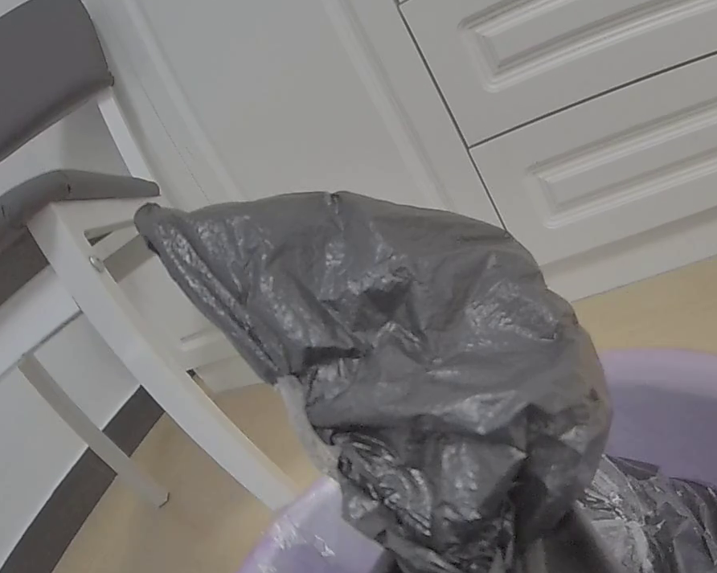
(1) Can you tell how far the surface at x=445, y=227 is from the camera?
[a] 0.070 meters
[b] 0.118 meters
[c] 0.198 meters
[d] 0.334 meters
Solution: [a] 0.070 meters
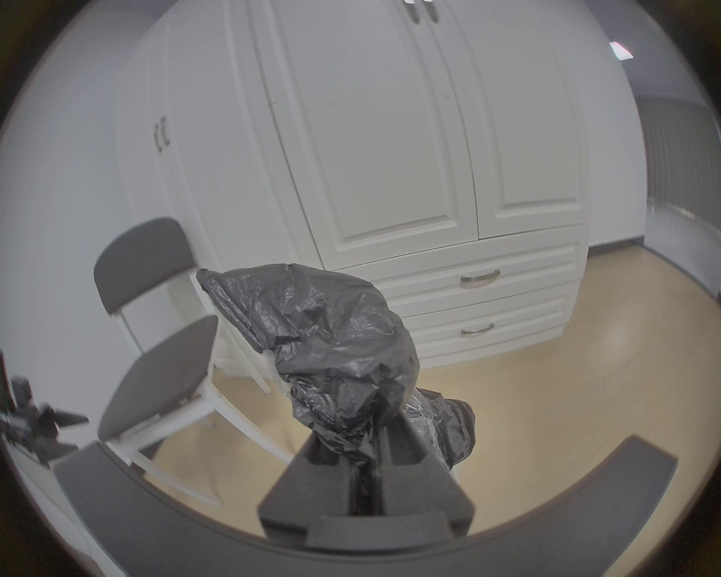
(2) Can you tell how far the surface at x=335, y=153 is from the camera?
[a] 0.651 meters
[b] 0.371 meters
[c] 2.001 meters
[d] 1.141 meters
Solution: [b] 0.371 meters
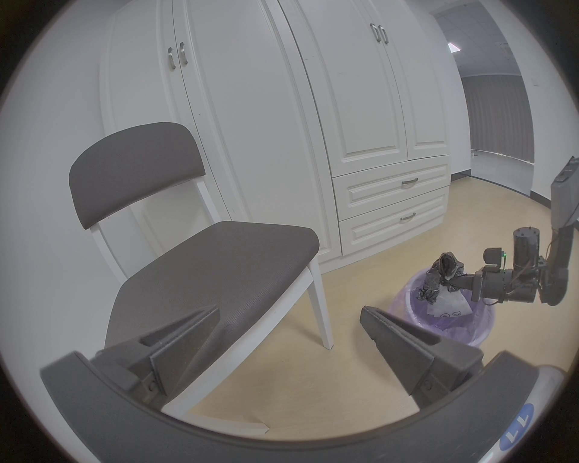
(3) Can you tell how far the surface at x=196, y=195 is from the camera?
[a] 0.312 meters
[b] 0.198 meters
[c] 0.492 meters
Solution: [c] 0.492 meters
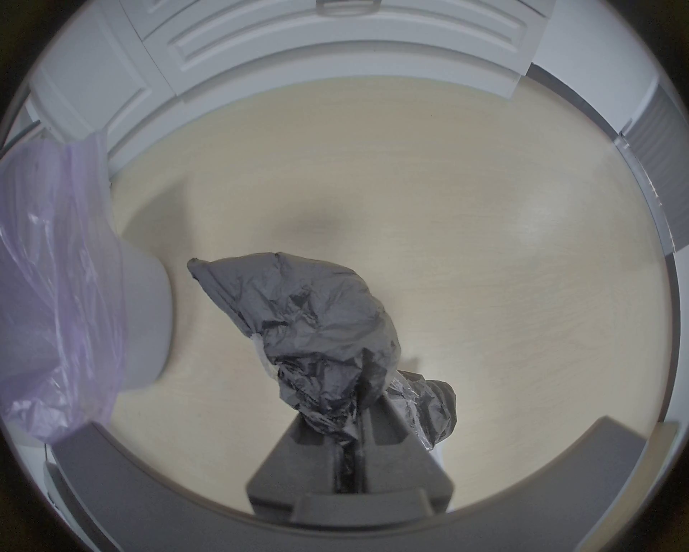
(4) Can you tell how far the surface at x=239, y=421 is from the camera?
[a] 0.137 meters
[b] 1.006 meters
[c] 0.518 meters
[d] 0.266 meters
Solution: [a] 0.137 meters
